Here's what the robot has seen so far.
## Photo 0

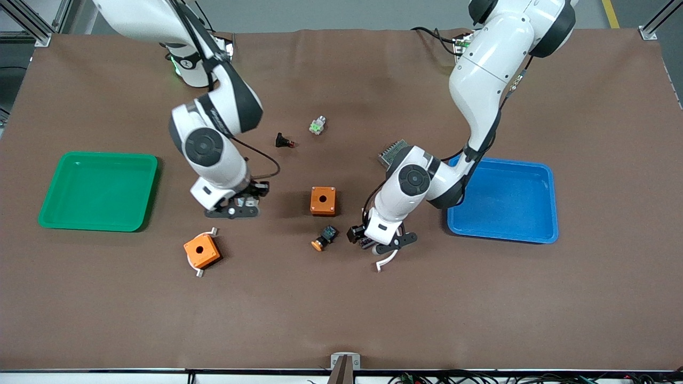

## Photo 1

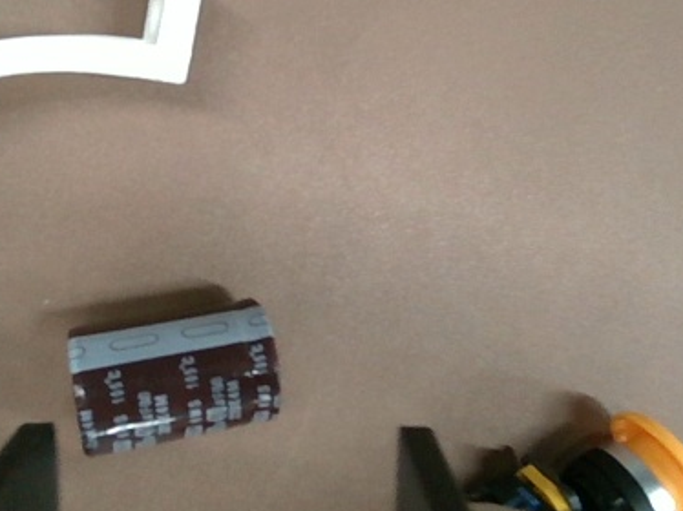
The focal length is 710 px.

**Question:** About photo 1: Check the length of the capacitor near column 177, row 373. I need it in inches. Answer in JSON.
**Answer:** {"answer_in": 1.8}

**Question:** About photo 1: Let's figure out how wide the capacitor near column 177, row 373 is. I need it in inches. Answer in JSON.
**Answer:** {"answer_in": 1.0}

